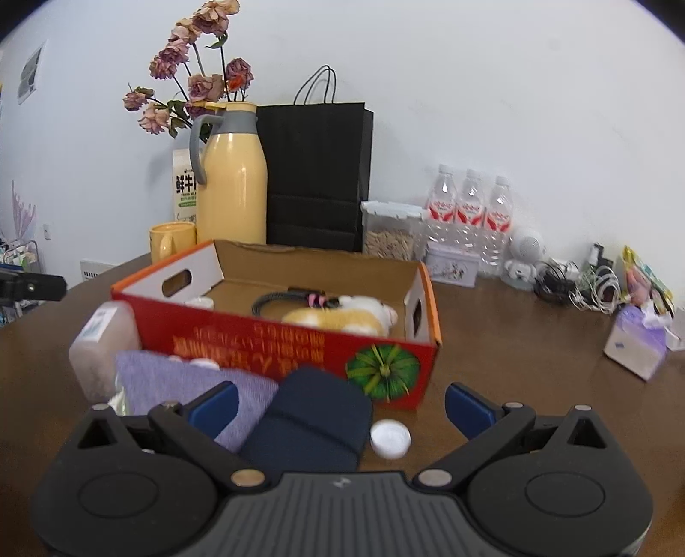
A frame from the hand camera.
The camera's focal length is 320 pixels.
**Tell me: the spot at (238, 44) or the spot at (107, 360), which is nearer the camera?
Options: the spot at (238, 44) | the spot at (107, 360)**
the spot at (107, 360)

**Tell me: the spot at (84, 314) or the spot at (456, 86), which is nearer the camera?
Options: the spot at (84, 314) | the spot at (456, 86)**
the spot at (84, 314)

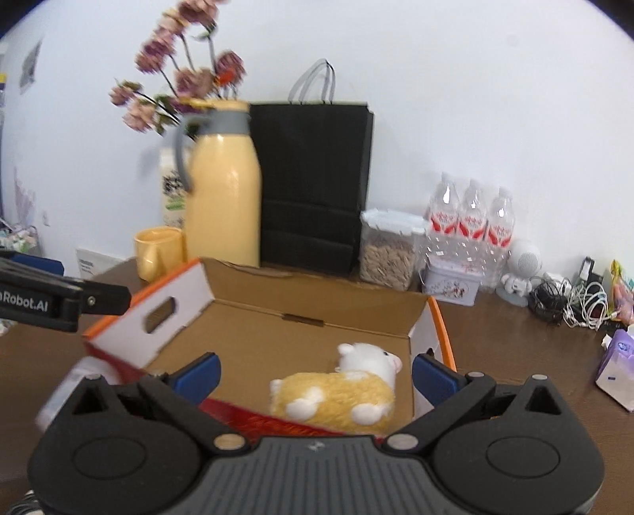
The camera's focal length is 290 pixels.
**Tell me: the spot at (303, 409) or the spot at (386, 153), which is nearer the camera?
Options: the spot at (386, 153) | the spot at (303, 409)**
the spot at (303, 409)

**Tell me: the spot at (110, 110) or the spot at (308, 56), which is nearer the camera?
Options: the spot at (110, 110) | the spot at (308, 56)**
the spot at (308, 56)

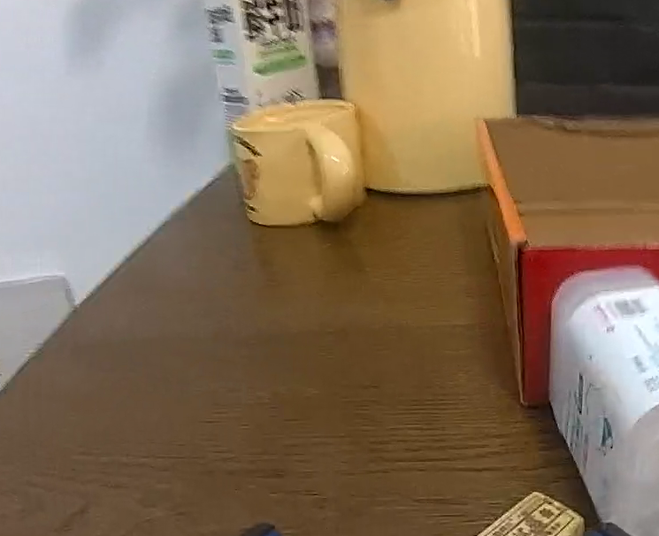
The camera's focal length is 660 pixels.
**Tell me: the spot at (430, 299) or the spot at (15, 534), which is nearer the camera?
Options: the spot at (430, 299) | the spot at (15, 534)**
the spot at (15, 534)

**Tell me: the spot at (644, 39) or the spot at (271, 347), which is nearer the camera?
Options: the spot at (271, 347) | the spot at (644, 39)**
the spot at (271, 347)

